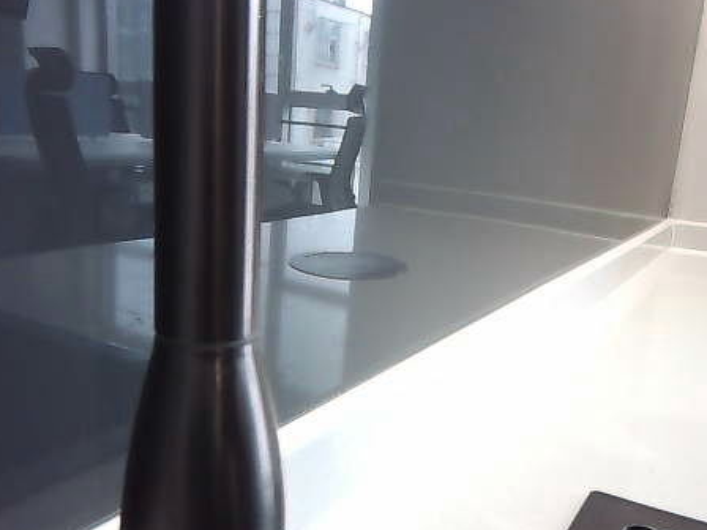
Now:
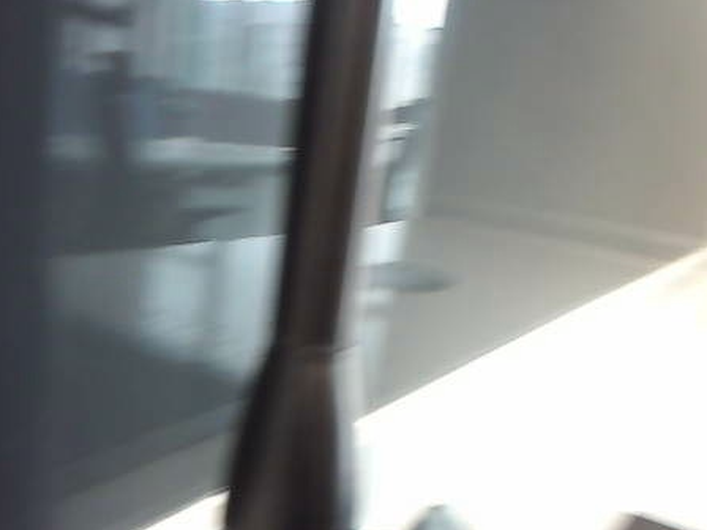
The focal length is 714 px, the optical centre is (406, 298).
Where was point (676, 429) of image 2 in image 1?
[637, 406]
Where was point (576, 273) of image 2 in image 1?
[533, 254]
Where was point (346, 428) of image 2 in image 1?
[253, 428]
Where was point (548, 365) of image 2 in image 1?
[507, 348]
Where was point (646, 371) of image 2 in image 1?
[608, 349]
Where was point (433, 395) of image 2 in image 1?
[384, 386]
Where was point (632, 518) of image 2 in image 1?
[591, 498]
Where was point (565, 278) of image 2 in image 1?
[521, 260]
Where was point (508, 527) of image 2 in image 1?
[466, 517]
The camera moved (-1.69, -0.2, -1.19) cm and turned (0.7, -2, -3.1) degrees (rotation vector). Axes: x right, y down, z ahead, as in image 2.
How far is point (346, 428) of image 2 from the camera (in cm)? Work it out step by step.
In image 1: (253, 428)
Lens distortion: small
Corrected for the turn = (253, 428) rotated by (-0.7, 2, 3.1) degrees = (272, 428)
Shift in x = 272 - 346 = -74 px
Pixels from centre = 272 - 406 = -134 px
Depth = (focal length * move right - pixels from centre * move ahead) / shift = (714 * (-1.69) - (-134) * (-1.19)) / (-74) = (-1206.66 - 159.46) / (-74) = -1366.12 / (-74) = 18.5 cm
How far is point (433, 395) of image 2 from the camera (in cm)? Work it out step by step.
In image 1: (384, 386)
Lens distortion: small
Corrected for the turn = (384, 386) rotated by (-0.7, 2, 3.1) degrees = (404, 394)
Shift in x = 404 - 433 = -29 px
Pixels from centre = 404 - 406 = -2 px
Depth = (focal length * move right - pixels from centre * move ahead) / shift = (714 * (-1.69) - (-2) * (-1.19)) / (-29) = (-1206.66 - 2.38) / (-29) = -1209.04 / (-29) = 41.7 cm
